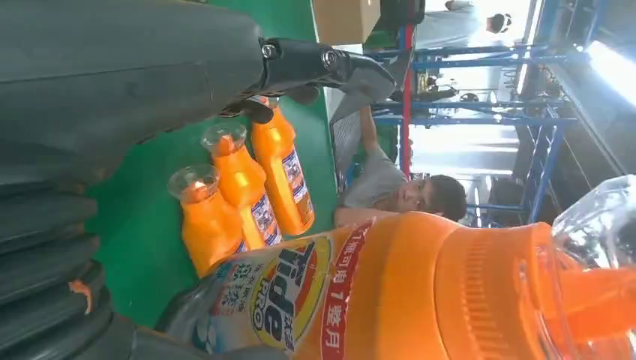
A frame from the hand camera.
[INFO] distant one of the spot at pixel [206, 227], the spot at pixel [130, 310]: spot at pixel [206, 227]
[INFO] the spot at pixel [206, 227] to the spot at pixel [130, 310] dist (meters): 0.122
